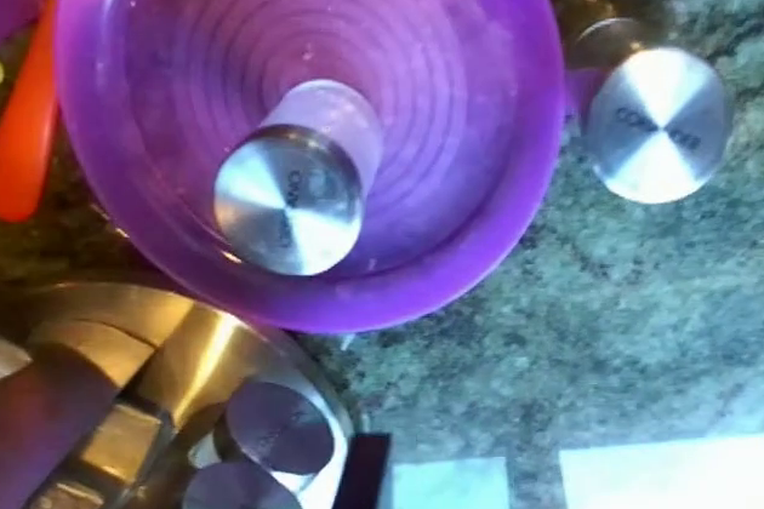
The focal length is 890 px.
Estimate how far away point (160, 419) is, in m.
0.363
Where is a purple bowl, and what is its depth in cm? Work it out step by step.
Pixel: (209, 19)
Endpoints: (68, 133), (560, 133)
Size in the image = 560 - 68 = 492 px
Physical size ≈ 18.5 cm
Depth = focal length × physical size / size in the image = 890 × 18.5 / 492 = 33.5 cm
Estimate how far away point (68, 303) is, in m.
0.364
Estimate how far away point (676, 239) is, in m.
0.371
